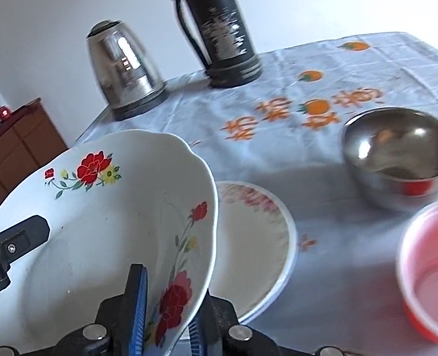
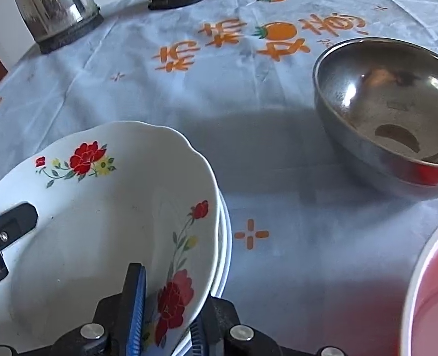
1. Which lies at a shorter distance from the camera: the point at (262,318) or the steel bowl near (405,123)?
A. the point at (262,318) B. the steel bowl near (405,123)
A
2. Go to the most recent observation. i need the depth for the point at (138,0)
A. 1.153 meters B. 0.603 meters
B
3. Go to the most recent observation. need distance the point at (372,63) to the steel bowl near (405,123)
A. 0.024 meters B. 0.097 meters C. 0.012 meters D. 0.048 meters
D
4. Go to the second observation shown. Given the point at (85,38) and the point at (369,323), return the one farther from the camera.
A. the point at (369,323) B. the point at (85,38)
B
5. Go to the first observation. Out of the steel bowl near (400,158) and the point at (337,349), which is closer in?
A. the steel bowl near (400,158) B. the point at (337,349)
B
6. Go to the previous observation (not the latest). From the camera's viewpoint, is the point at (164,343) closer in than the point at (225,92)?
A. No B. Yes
B
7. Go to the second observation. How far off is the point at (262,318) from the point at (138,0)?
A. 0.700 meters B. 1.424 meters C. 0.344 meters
A
